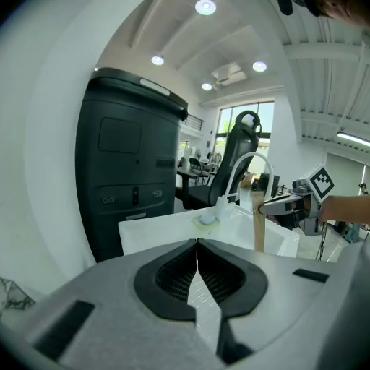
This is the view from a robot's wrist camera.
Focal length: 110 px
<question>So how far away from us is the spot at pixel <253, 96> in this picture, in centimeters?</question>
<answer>363.8 cm</answer>
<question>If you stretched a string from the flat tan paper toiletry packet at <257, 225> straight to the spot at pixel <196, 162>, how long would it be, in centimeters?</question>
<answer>244.0 cm</answer>
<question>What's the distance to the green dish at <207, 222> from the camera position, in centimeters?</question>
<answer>46.8 cm</answer>
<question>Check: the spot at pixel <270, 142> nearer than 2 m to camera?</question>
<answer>No</answer>
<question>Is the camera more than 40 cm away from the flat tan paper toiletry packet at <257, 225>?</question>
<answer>No</answer>
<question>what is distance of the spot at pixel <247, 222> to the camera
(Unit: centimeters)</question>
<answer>53.1 cm</answer>
